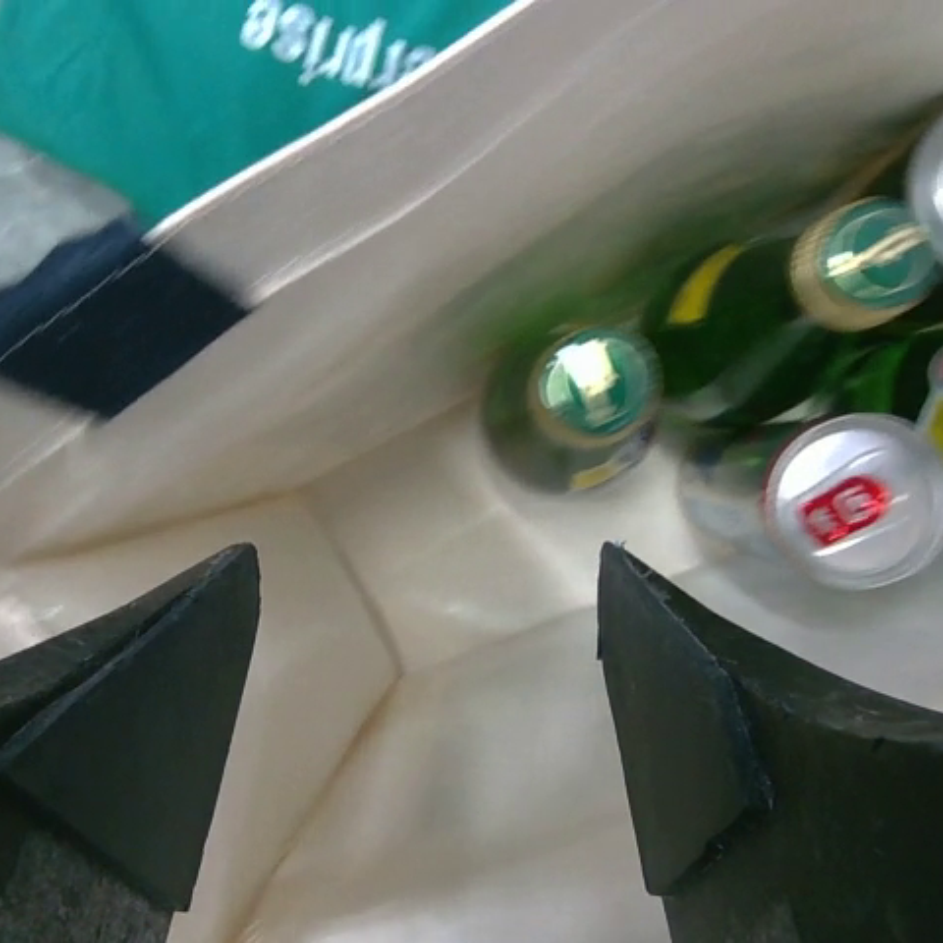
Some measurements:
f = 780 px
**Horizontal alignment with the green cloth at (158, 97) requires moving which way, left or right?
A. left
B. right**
A

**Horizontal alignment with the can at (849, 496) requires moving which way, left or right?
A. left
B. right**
B

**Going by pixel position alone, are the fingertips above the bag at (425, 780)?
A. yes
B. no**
A

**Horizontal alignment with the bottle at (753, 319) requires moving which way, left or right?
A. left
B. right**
B

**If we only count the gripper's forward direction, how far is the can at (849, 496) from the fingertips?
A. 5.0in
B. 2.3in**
B

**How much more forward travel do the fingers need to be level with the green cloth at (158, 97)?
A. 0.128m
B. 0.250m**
B

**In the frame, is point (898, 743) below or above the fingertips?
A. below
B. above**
A

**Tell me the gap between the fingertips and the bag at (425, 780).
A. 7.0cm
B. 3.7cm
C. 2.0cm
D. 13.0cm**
D

